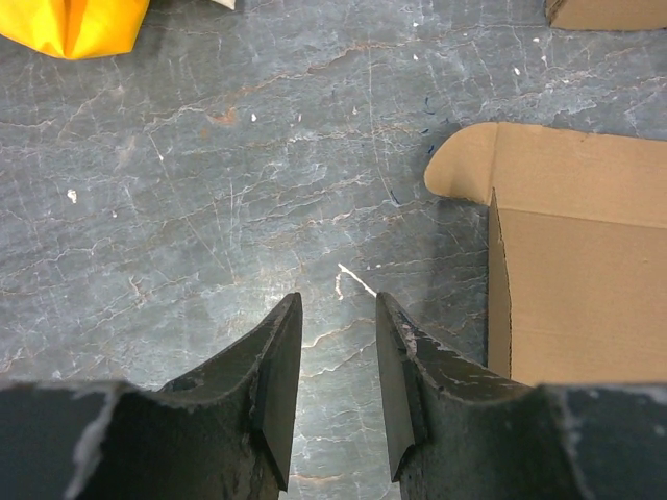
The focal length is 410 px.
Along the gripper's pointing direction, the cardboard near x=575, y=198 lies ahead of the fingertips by 12.5 cm.
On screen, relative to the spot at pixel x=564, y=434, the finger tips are higher.
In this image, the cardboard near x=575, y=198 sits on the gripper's right.
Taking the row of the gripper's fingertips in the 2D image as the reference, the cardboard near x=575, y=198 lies above it.
